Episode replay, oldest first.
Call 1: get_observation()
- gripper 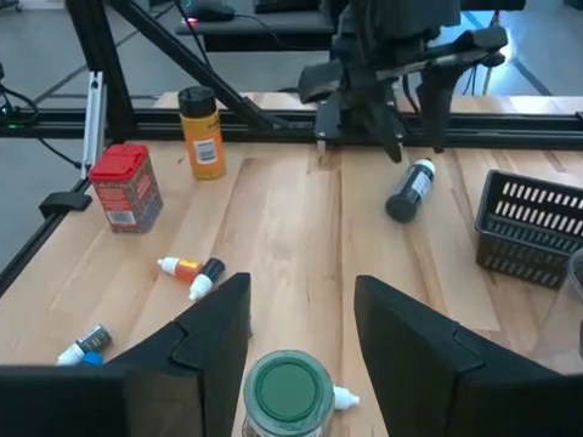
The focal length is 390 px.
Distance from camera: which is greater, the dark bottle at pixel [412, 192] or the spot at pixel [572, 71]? That would be the spot at pixel [572, 71].
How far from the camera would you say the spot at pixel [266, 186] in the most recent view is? Close to 0.508 metres.
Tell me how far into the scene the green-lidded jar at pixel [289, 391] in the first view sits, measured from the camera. Depth: 0.194 metres.
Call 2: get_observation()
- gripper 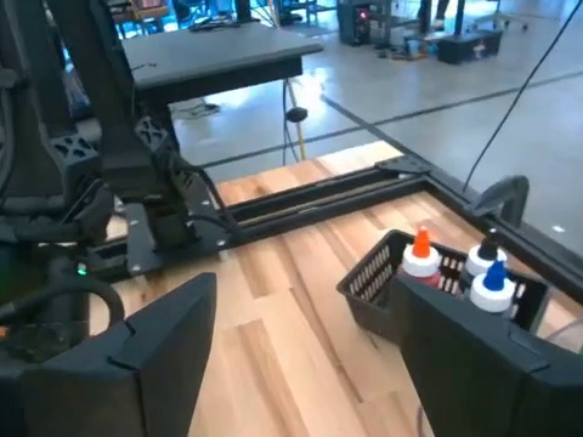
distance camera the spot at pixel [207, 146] Around 2.803 metres.
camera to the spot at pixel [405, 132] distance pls The depth is 2.797 metres.
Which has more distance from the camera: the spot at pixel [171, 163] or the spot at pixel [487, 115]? The spot at pixel [487, 115], I'd say.
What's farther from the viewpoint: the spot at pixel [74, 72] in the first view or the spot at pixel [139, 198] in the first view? The more distant is the spot at pixel [74, 72] in the first view.
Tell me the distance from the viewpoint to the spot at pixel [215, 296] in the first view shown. Approximately 0.087 metres.
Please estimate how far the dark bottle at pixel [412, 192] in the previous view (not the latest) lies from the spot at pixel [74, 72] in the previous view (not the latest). I'd say 3.555 metres.
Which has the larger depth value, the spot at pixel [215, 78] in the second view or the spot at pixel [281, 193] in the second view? The more distant is the spot at pixel [215, 78] in the second view.
